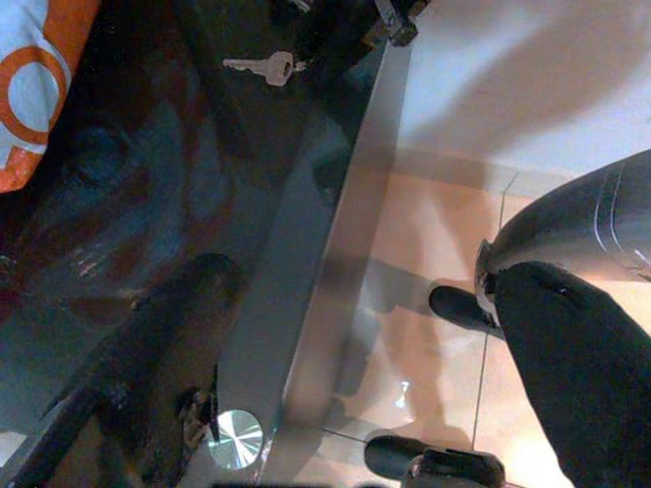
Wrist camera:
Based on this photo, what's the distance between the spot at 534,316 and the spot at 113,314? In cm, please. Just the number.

24.2

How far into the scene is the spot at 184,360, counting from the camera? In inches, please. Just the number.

2.8

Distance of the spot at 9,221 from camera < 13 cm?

No

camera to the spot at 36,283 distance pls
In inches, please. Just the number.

10.3

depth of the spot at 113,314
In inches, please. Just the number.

9.9

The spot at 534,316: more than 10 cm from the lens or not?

No

